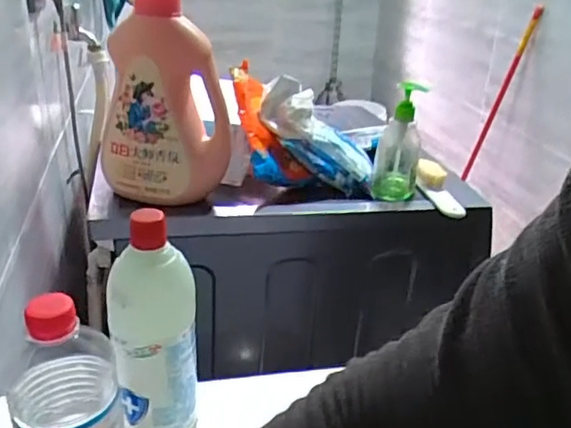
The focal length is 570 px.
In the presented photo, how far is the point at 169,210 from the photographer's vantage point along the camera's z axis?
0.76m

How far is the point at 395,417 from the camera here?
0.904 ft

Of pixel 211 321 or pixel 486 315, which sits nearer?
pixel 486 315

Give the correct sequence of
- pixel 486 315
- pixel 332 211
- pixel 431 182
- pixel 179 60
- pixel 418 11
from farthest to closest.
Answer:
pixel 418 11, pixel 431 182, pixel 332 211, pixel 179 60, pixel 486 315

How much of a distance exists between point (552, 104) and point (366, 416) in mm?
1588

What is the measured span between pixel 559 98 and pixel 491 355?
1583 millimetres

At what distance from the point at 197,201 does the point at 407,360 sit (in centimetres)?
54.4

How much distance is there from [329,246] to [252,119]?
21.1cm

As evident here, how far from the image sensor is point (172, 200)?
30.33 inches

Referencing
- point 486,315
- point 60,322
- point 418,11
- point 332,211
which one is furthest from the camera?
point 418,11

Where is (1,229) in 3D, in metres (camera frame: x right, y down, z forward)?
(-0.274, 0.015, 0.550)

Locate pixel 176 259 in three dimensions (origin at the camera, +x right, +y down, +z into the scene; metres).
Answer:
(-0.079, 0.033, 0.416)

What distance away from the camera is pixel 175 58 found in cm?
70.8

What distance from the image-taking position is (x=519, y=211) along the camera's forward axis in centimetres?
184.2

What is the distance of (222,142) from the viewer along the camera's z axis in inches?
30.04

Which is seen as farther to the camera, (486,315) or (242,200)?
(242,200)

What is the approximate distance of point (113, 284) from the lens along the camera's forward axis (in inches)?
15.83

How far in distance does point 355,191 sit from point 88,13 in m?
0.89

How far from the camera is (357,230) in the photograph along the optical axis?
31.81 inches

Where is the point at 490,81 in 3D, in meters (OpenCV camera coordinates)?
(0.706, -0.457, 1.968)

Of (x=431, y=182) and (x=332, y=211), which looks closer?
(x=332, y=211)

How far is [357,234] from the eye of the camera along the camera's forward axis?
2.665 ft

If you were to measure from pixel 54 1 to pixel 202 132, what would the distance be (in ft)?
0.90
